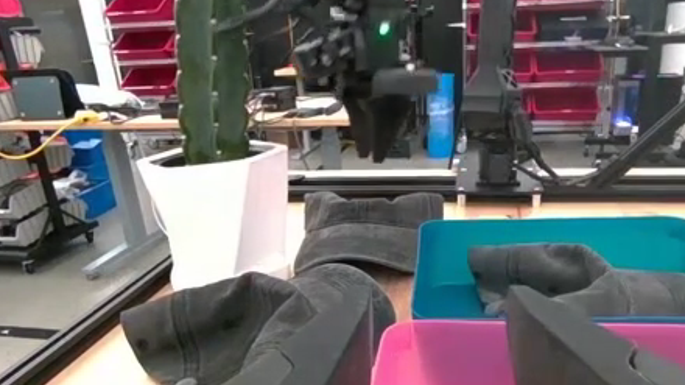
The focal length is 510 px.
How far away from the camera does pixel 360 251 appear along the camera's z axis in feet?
1.78

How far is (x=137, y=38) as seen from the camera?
429.6cm

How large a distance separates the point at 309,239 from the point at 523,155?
39.9cm

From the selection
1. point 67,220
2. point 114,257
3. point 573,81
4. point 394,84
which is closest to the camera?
point 394,84

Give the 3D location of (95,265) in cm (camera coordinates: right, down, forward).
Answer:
(-116.6, 35.4, 251.0)

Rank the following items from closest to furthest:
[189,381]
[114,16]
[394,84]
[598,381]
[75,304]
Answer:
[598,381], [189,381], [394,84], [75,304], [114,16]

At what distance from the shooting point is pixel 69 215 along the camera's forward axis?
2.94 metres

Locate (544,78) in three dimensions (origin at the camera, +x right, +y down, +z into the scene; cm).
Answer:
(139.5, -78.5, 339.8)

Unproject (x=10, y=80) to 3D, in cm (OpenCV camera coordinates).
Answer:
(-149.7, -50.2, 248.1)

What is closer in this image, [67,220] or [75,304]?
[75,304]

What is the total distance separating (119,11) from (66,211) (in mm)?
2054

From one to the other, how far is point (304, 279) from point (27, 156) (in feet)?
8.13

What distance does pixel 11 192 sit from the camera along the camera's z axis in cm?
261.6

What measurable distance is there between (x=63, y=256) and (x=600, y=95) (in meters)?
3.43

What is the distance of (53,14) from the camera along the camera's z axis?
4.27 meters

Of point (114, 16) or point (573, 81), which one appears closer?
point (573, 81)

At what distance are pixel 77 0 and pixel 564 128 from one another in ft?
12.88

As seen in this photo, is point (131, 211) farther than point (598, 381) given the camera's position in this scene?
Yes

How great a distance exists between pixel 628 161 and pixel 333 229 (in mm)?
453

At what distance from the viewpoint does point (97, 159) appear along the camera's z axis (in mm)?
3259

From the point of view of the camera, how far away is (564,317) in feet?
0.27

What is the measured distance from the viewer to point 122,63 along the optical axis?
4.32 metres

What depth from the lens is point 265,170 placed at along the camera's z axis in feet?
1.66
